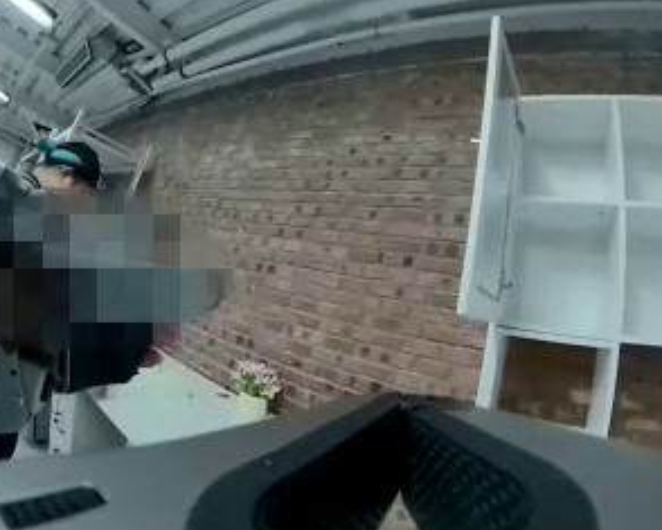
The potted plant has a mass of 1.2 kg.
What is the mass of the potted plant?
The potted plant has a mass of 1.2 kg.
How far back from the lens is the door @ (491, 186)? Answer in inches. Just the number.
22.5
What is the Euclidean distance between the spot at (291, 172) and the door @ (491, 186)? Answer in inches. Just the number.
49.4
Less than 20 inches from the camera: is that where the spot at (320, 339) is? Return a boolean.
false
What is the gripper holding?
The gripper doesn't appear to be holding anything.
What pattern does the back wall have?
The wall has rows of reddish-brown bricks with some darker ones scattered among them.
How far do you reckon the spot at (451, 23) is from the spot at (305, 361)? Answer in inches. Just the number.
63.0
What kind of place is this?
An indoor room or workspace
